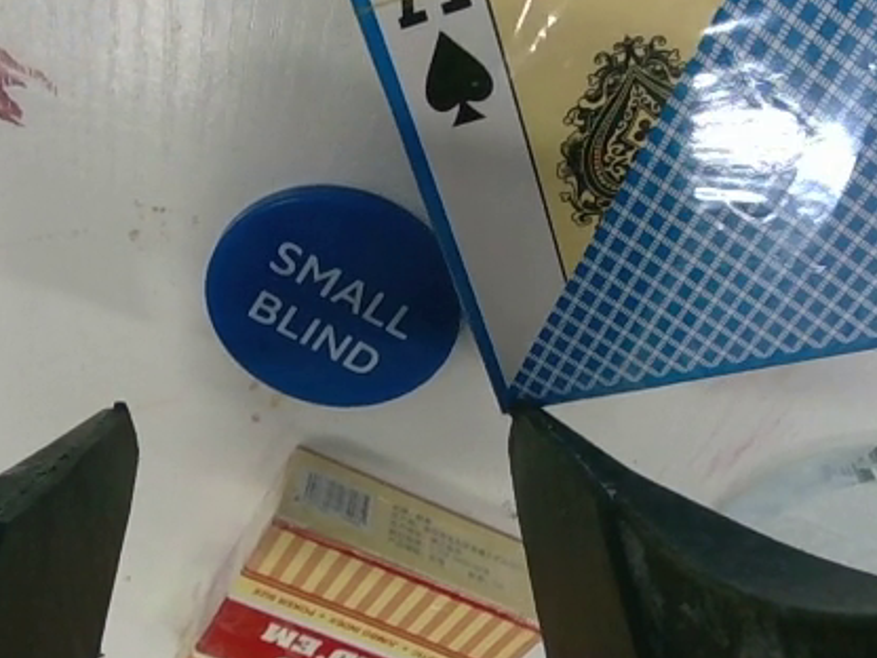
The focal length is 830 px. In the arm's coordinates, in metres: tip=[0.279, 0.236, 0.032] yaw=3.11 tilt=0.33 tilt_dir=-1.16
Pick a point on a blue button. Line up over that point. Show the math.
Blue button: at (329, 287)
Spot straight below the gripper: (338, 367)
Gap right in the picture: about -0.001 m
Gap up in the picture: about 0.019 m
Picture right, in the arm's axes = (cos(yaw), sin(yaw)) = (cos(3.11), sin(3.11)) = (-1.000, 0.032)
Picture up, in the arm's axes = (-sin(yaw), cos(yaw)) = (-0.032, -1.000)
Move = gap right * picture right + gap up * picture up = -0.001 * (-1.000, 0.032) + 0.019 * (-0.032, -1.000) = (0.000, -0.019) m
New position = tip + move = (0.279, 0.236) + (0.000, -0.019) = (0.279, 0.217) m
Length of the move = sqrt(0.000^2 + (-0.019)^2) = 0.019 m
Lined up to begin with (within 0.02 m)? 0.019 < 0.02, so yes
